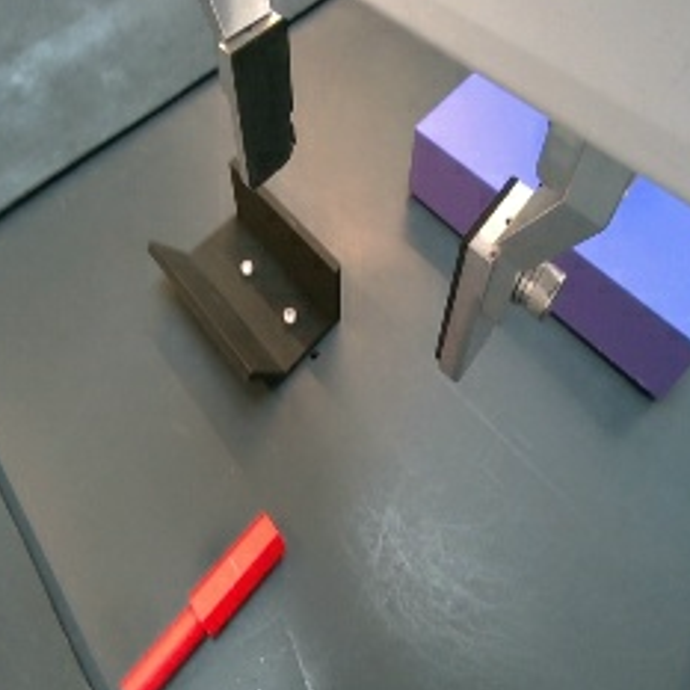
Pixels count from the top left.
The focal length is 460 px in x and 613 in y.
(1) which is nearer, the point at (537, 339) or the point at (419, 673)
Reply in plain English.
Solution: Looking at the point at (537, 339) and the point at (419, 673), what sits nearer the lens is the point at (419, 673).
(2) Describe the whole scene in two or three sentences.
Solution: A two-fingered metal gripper reaches down over a dark, scuffed work surface. Beneath it are a black channel-shaped bracket, a long purple-blue block and a red stick-like object with a thicker end. The surface has visible scratches and dark edges on the left.
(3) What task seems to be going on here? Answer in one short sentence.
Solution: A robot gripper seems to be handling or getting ready to handle objects on a table.
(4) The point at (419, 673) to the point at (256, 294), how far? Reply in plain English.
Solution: The straight-line distance between the point at (419, 673) and the point at (256, 294) is 224 mm.
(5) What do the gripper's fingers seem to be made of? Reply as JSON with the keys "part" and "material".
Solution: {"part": "gripper fingers", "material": "metal with black pads"}
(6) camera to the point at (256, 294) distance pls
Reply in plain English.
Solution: The estimated depth of the point at (256, 294) from the camera is 358 mm.
